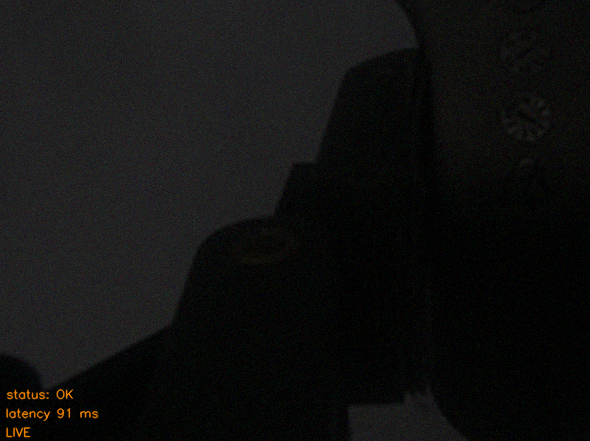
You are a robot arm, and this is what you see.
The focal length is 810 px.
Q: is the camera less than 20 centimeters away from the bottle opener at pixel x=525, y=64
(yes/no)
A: Yes.
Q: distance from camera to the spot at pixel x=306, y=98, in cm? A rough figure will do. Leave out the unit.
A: 20
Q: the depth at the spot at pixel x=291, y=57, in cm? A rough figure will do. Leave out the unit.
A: 20
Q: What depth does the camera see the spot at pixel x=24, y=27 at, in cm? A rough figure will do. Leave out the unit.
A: 24
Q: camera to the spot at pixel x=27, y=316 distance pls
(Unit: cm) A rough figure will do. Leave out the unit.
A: 23
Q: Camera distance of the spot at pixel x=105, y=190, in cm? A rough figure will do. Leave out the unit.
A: 22
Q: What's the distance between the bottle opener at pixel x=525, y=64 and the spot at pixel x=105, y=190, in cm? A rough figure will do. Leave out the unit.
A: 15
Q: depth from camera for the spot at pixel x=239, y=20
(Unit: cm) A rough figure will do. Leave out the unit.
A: 21
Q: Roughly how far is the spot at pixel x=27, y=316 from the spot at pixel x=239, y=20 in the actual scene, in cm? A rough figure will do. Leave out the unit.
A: 9
